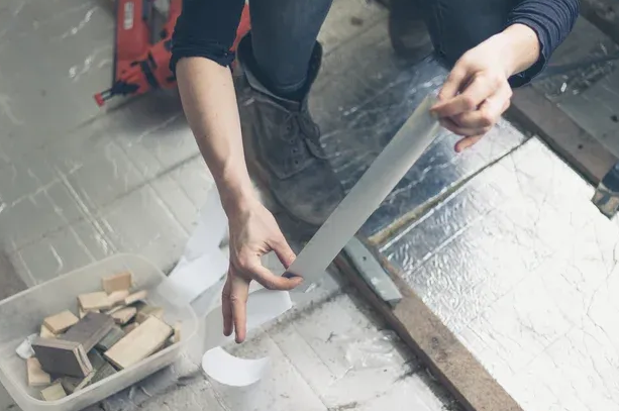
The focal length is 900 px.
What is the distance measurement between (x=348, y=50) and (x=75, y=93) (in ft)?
2.25

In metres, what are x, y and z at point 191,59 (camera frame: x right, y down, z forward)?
(-0.20, -0.25, 1.52)

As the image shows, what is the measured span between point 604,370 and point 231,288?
791 millimetres

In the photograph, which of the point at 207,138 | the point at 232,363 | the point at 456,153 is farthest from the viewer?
the point at 456,153

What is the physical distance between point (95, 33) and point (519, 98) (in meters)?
1.09

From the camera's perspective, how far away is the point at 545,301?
188 cm

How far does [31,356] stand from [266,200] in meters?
0.60

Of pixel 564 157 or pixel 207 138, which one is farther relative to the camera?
pixel 564 157

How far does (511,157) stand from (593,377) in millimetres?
549

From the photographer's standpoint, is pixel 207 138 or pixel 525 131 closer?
pixel 207 138

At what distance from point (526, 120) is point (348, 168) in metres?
0.43

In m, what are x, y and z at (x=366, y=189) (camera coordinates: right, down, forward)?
(0.09, -0.03, 1.46)

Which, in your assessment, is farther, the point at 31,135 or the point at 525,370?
the point at 31,135

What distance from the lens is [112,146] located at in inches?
84.8

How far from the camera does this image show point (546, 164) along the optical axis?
2053 mm

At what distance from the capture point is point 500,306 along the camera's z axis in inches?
74.0

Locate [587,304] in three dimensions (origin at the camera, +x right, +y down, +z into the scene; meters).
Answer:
(0.58, 0.21, 1.87)

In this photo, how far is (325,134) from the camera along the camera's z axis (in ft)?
7.01

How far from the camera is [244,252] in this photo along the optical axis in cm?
148

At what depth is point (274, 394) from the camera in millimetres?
1786

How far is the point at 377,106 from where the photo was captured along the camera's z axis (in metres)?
2.18

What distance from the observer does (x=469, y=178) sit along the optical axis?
2.06 m

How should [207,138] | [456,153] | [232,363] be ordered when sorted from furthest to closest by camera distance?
1. [456,153]
2. [232,363]
3. [207,138]
